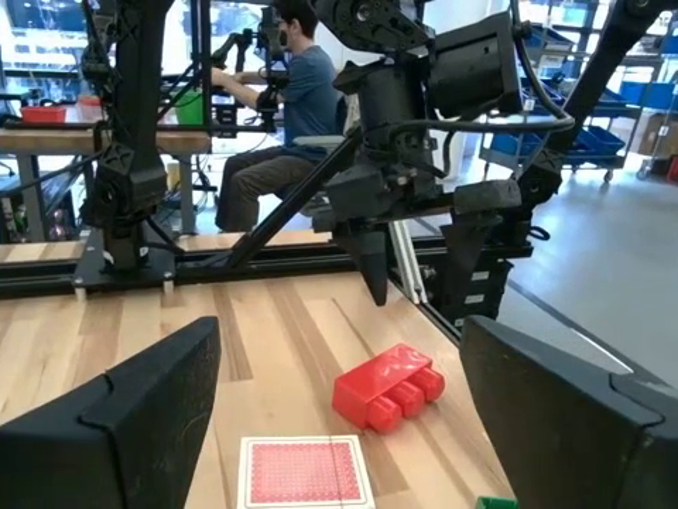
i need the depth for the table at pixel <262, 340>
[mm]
It's 500 millimeters away.
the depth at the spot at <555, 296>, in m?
2.540 meters.
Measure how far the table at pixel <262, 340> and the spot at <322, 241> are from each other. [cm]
About 29.7 centimeters.
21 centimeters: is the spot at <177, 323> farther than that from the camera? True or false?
true
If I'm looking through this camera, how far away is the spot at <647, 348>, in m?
It's about 2.117 meters away.
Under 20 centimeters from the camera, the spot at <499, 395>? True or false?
true
